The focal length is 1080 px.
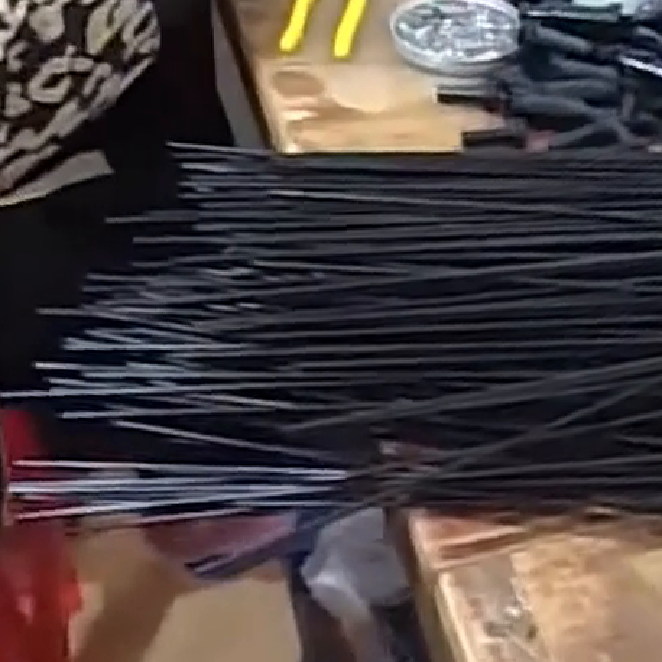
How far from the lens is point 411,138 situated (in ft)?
2.03

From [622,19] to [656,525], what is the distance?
357 millimetres

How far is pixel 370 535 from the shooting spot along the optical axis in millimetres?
1040

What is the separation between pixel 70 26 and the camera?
23.37 inches

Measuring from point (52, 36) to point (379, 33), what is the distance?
221 mm

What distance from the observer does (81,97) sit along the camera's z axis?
614mm

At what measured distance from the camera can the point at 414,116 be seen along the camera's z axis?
63.6cm

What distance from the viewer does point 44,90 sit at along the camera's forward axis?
58.6 cm

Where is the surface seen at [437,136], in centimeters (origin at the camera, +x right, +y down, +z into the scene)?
(6.2, -11.4, 62.2)

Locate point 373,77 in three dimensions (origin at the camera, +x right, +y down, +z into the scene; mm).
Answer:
(26, -159, 668)

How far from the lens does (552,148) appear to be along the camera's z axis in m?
0.61

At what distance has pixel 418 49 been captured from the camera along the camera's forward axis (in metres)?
0.68

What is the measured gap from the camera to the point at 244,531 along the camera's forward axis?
3.545ft

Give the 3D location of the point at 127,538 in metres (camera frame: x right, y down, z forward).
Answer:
(-0.220, 0.223, 1.281)
